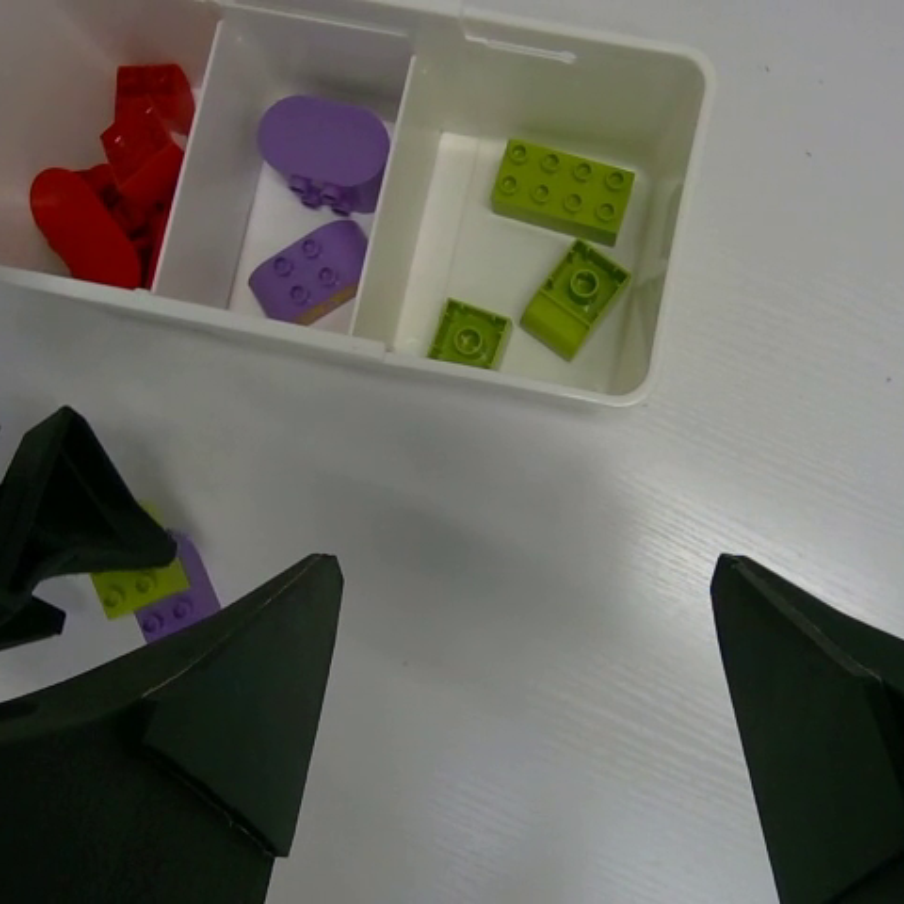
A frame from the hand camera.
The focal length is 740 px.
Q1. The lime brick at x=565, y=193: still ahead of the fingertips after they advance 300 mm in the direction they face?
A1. No

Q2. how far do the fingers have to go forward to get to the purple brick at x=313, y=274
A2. Close to 217 mm.

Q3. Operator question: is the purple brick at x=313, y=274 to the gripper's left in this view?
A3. Yes

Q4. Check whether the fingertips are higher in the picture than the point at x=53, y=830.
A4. Yes.

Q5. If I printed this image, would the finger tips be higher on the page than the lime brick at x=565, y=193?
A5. No.

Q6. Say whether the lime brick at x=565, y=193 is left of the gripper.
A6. No

